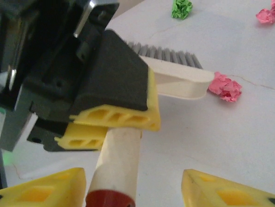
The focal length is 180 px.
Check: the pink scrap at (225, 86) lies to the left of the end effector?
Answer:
Nope
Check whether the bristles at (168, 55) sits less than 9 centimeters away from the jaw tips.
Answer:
Nope
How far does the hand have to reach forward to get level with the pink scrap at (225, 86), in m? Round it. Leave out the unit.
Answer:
0.18
